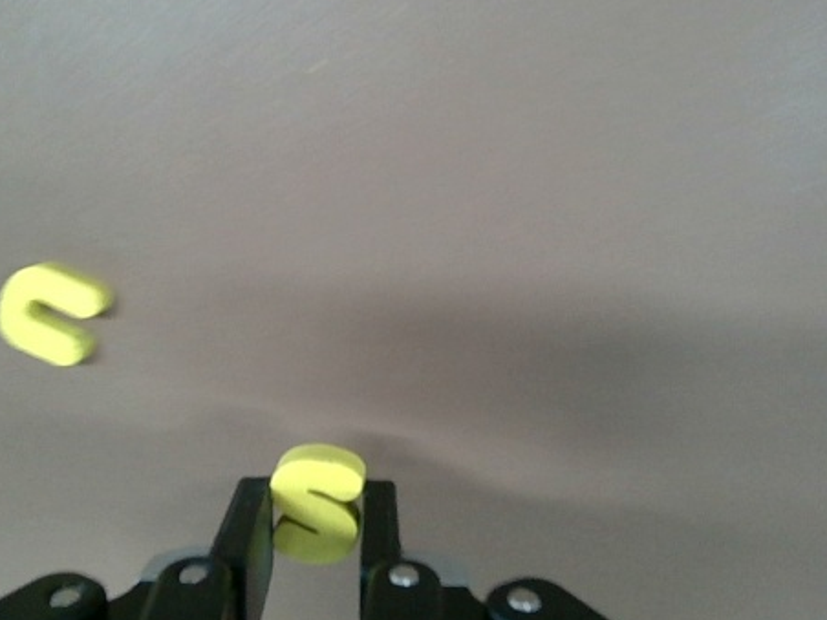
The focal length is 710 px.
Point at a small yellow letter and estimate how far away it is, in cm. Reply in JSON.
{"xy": [317, 481], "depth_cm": 14.9}
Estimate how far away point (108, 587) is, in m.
0.201
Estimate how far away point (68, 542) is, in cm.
19.9
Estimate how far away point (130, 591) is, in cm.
11.9
